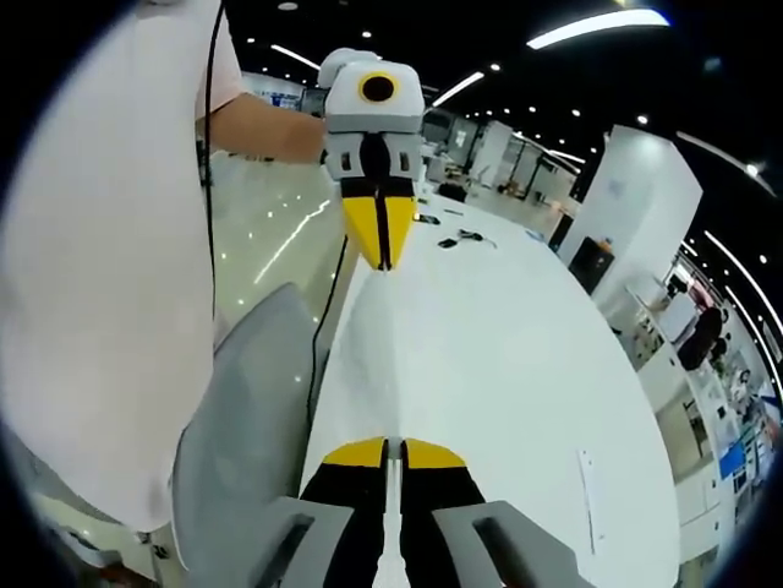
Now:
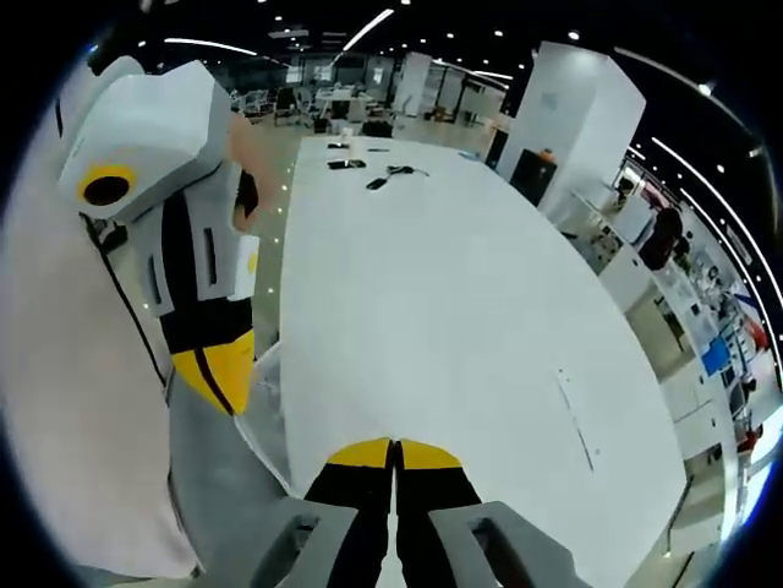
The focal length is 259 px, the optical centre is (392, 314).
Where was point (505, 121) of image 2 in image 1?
[572, 206]
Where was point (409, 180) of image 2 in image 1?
[477, 247]
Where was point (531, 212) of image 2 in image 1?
[584, 299]
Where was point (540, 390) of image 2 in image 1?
[560, 466]
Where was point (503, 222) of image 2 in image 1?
[556, 304]
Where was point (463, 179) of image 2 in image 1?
[526, 256]
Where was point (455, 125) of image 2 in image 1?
[525, 203]
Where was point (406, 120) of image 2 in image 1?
[481, 189]
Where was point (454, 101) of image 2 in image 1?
[527, 178]
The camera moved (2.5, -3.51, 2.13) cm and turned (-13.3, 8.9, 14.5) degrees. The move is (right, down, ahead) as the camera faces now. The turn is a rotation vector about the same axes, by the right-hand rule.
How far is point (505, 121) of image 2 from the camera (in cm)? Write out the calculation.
Match in image 1: (572, 206)
Lens distortion: too large to triangulate
Estimated depth ≈ 264.6 cm
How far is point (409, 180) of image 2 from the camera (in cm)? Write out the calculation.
Match in image 1: (477, 247)
Lens distortion: too large to triangulate
Estimated depth ≈ 98.0 cm
